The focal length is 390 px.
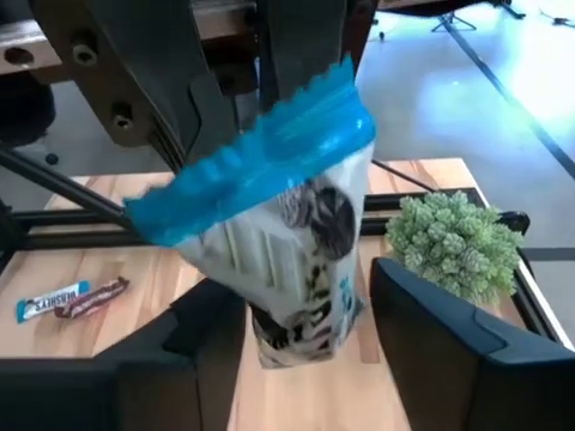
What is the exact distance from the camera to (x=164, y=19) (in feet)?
0.253

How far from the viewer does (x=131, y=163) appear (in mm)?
2240

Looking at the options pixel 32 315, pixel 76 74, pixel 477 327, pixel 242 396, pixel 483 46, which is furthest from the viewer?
pixel 483 46

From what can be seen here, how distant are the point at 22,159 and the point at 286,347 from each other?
554mm

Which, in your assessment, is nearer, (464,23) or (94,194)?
(94,194)

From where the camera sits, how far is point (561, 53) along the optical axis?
10.110ft

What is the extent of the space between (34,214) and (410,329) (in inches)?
27.87

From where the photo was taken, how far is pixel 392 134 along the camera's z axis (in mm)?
2327

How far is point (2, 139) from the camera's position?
0.118 meters

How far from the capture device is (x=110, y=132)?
4.28 inches

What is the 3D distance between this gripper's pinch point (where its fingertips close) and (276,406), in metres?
0.370

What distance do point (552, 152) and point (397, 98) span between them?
0.983m

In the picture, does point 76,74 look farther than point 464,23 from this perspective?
No

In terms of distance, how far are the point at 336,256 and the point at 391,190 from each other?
0.638 meters

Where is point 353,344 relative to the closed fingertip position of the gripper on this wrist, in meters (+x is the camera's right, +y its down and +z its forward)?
(0.071, 0.138, 0.365)

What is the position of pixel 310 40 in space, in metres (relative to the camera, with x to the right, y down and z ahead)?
(0.005, -0.038, 0.084)

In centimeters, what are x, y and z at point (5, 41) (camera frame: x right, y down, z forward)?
(-7.0, -4.3, 9.4)

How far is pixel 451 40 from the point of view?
3.398 meters

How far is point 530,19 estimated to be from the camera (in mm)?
3670

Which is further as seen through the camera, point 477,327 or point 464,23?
point 464,23

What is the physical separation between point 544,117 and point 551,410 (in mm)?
2875

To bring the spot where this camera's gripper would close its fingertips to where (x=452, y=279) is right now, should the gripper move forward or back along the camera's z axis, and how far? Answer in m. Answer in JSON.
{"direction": "forward", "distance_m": 0.316}

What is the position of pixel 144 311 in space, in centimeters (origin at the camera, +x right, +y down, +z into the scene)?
(-19.2, 12.9, 51.9)

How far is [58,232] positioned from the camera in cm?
61.9

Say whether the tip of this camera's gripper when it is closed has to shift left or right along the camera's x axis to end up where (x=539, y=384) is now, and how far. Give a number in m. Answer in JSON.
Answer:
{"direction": "right", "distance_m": 0.022}

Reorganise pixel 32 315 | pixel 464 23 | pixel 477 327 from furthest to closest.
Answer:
pixel 464 23 > pixel 32 315 > pixel 477 327

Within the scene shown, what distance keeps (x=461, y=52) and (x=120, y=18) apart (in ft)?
12.059
